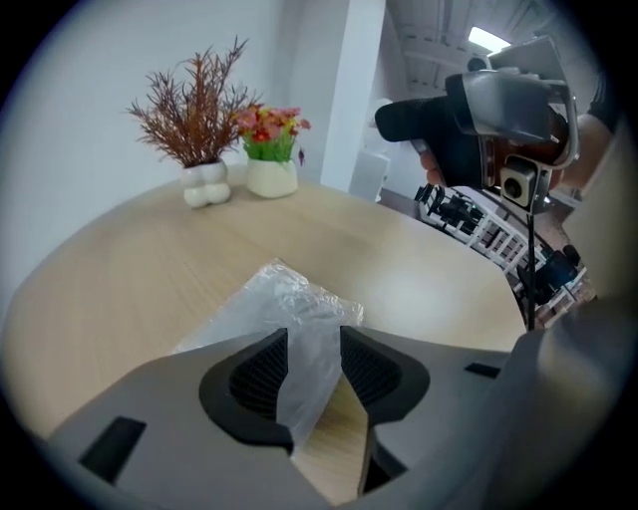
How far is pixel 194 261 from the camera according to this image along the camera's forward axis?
0.513 ft

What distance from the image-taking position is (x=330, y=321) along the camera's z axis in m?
0.136

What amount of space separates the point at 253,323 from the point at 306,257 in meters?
0.101

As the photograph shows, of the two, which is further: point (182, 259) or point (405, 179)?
point (405, 179)

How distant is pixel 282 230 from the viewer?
0.230 metres

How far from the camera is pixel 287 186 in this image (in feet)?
1.050

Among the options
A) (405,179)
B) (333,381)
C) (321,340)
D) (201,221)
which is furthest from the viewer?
(405,179)

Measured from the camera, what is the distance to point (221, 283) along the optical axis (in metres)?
0.143

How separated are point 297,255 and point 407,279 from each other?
5.99 inches

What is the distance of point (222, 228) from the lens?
212 millimetres

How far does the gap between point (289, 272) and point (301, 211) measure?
0.154m

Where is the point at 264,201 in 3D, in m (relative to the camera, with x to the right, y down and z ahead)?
(-0.110, -0.105, 0.300)

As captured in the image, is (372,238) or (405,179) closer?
(372,238)

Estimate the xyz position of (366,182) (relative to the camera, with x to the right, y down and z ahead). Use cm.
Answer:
(45.2, -63.4, 128.2)

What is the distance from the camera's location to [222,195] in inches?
10.45

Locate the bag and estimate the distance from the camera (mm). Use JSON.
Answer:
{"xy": [289, 299], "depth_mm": 144}

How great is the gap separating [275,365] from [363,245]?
0.196 m

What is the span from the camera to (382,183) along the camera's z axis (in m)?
1.273
